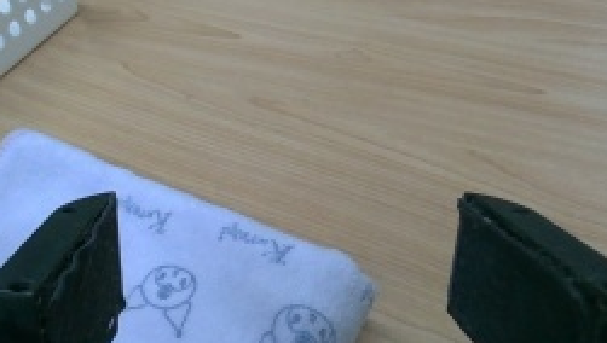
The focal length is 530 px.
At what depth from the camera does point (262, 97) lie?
29.2 cm

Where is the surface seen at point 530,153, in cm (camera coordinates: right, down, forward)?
(10.5, -0.8, 25.9)

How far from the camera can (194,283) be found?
176 millimetres

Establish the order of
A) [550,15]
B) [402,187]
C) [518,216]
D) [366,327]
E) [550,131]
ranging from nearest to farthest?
[518,216], [366,327], [402,187], [550,131], [550,15]

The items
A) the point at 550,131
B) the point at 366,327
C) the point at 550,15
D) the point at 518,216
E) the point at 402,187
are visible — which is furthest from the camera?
the point at 550,15

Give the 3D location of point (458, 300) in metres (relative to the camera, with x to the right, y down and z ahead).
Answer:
(0.027, 0.023, 0.094)

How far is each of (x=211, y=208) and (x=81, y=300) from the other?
12.1 centimetres

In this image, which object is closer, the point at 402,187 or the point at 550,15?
the point at 402,187

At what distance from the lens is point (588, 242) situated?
0.735 ft

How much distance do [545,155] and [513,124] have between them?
0.076ft

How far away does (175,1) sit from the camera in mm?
367

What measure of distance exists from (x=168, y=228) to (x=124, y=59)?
17.0 cm

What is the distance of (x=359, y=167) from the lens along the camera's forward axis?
0.835 feet

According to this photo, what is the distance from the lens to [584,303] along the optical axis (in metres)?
0.07

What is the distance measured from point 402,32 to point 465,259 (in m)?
0.26

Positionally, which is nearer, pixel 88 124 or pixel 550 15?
pixel 88 124

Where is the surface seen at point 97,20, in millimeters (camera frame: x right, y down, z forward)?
(-143, -105, 354)

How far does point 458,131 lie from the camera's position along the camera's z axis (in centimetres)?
27.0

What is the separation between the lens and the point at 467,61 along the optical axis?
0.31m

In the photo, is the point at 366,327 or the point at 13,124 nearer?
the point at 366,327

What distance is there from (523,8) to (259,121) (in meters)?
0.18

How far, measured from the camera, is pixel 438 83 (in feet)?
0.97

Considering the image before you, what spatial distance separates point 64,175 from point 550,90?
0.798ft
